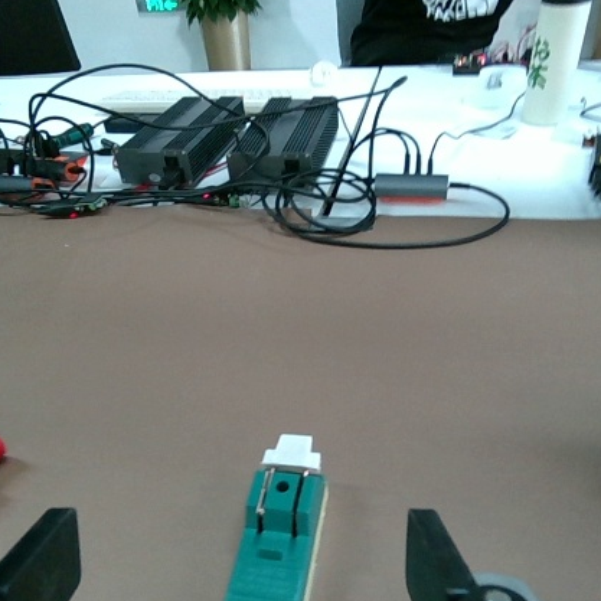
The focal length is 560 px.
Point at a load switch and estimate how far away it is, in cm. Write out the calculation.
Pixel: (274, 572)
Edge pixels: (239, 543), (315, 558)
Size in pixels = sqrt((315 - 239)**2 + (558 - 543)**2) = 77 px
Physical size ~ 4.7 cm
Distance = focal length * physical size / size in pixels = 560 * 4.7 / 77 = 34.2 cm
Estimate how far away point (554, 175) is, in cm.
76.9
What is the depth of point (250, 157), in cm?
76.4
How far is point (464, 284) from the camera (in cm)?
58.1
